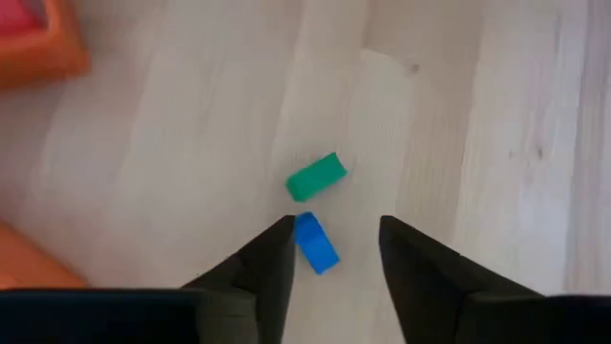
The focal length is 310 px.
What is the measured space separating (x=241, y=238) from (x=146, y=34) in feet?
0.515

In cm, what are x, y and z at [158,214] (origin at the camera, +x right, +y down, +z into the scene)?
(-9.8, 2.6, 20.2)

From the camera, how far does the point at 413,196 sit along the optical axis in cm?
22.8

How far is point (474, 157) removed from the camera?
0.782 ft

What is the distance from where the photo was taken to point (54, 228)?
0.632ft

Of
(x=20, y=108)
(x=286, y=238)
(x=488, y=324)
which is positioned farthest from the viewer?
(x=20, y=108)

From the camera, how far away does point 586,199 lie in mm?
247

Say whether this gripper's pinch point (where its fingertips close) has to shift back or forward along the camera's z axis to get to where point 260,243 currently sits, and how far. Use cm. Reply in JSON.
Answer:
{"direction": "back", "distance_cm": 2.9}

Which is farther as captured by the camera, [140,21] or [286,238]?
[140,21]

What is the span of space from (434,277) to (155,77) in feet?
0.712

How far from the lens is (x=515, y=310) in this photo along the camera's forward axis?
45 millimetres

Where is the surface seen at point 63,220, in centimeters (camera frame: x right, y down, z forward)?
(-15.5, 2.9, 19.4)

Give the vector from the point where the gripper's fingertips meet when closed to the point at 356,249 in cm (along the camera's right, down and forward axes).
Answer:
(2.4, 3.3, 10.8)

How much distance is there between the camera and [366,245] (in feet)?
0.718

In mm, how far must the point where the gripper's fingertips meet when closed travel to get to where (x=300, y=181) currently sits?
91

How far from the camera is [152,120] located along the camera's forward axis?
20.9 centimetres

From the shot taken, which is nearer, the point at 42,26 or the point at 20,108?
the point at 42,26

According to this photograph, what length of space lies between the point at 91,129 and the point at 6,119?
5.0cm

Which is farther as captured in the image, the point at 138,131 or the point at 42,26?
the point at 138,131

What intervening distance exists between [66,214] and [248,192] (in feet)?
0.378

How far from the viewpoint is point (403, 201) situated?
226 mm

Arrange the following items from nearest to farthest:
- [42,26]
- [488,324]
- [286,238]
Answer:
[488,324], [286,238], [42,26]

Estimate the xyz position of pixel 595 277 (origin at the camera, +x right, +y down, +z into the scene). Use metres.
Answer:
(0.225, 0.080, 0.240)

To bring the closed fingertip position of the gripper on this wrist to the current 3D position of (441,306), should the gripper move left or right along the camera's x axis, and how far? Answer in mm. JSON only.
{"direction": "right", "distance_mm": 18}

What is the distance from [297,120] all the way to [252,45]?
6.5 centimetres

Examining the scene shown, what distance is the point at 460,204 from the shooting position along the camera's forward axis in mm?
232

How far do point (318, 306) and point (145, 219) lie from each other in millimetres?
129
